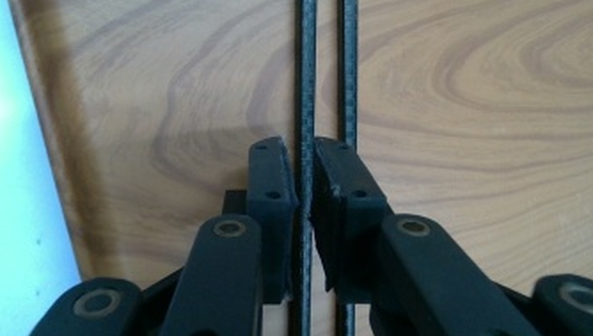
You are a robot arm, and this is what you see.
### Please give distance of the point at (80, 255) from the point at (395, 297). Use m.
0.078

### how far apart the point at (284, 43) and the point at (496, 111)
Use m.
0.091

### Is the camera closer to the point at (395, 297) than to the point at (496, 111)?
yes

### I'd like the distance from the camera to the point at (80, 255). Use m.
0.096

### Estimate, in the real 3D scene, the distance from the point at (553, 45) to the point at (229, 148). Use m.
0.147

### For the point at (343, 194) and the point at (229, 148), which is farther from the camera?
point at (229, 148)

